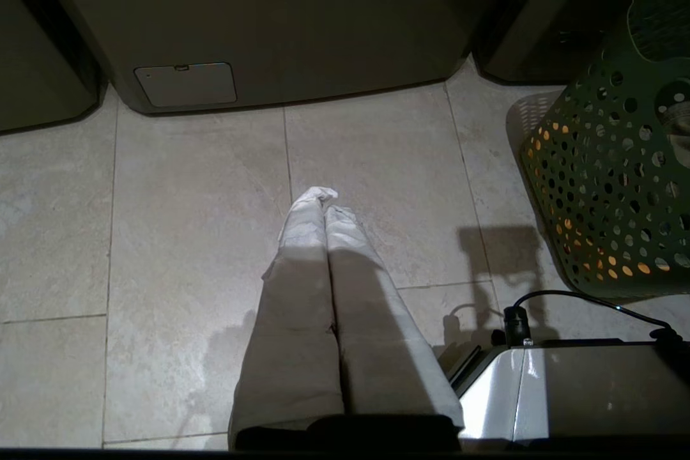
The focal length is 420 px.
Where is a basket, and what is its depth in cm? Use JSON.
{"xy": [610, 192], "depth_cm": 56.2}
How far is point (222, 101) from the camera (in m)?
0.789
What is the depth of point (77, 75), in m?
0.714
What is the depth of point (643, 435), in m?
0.412
